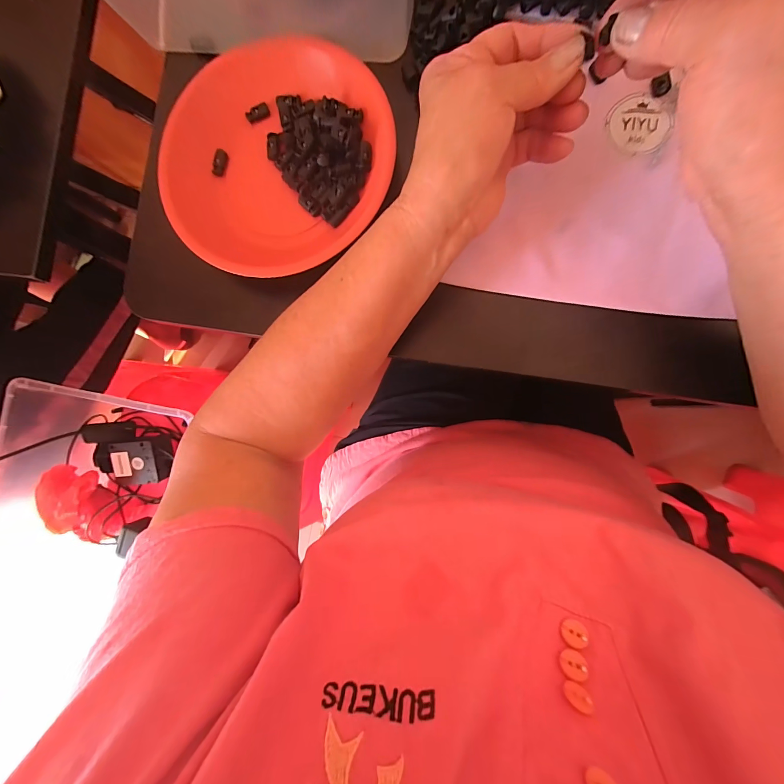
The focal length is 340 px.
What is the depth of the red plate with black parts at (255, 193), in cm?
28.6
